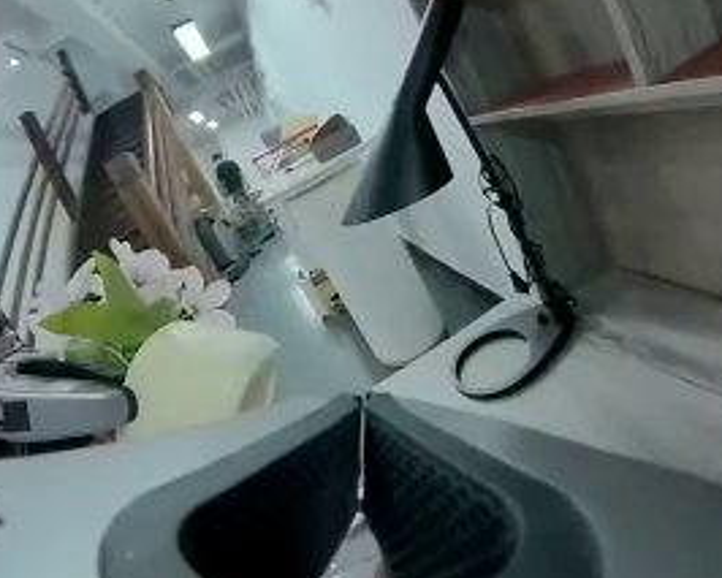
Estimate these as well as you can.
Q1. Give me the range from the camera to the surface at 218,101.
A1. 11.5 ft.

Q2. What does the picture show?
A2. A tilted view from a gripper shows its closed jaws in front of a white surface, with a black lamp, a pale vase of flowers and a large indoor room beyond.

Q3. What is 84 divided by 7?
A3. 84 divided by 7 is 12.

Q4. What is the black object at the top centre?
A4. A desk lamp

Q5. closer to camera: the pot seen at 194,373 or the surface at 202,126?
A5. The pot seen at 194,373.

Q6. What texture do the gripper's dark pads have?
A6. They have a bumpy, grid-like texture.

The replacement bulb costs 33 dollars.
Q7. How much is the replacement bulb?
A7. The replacement bulb costs 33 dollars.

